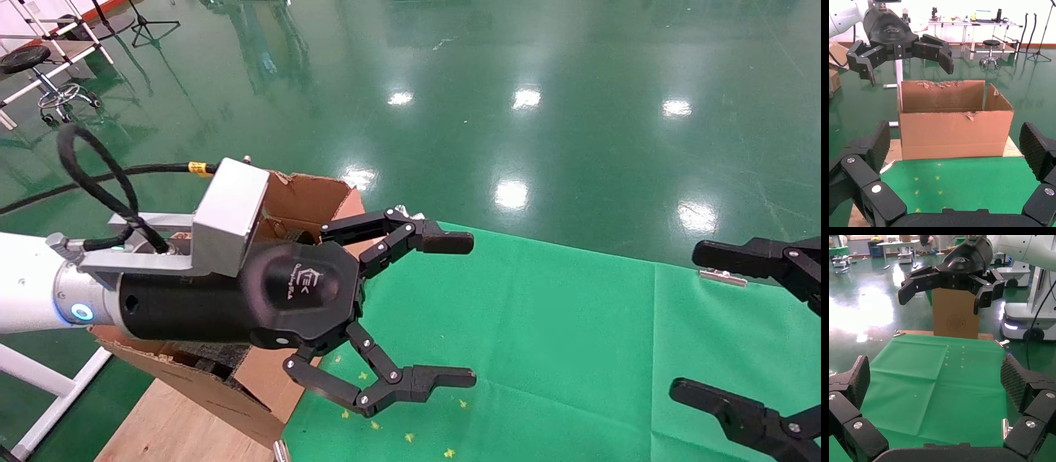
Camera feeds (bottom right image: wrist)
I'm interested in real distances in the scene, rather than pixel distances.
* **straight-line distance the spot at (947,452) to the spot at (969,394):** 74.5 centimeters
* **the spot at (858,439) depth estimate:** 7.7 centimeters
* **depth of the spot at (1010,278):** 330.2 centimeters
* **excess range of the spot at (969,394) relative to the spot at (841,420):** 71.1 centimeters
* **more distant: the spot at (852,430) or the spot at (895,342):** The spot at (895,342)
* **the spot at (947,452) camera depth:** 7.1 centimeters
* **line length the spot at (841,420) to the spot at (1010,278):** 357.0 centimeters
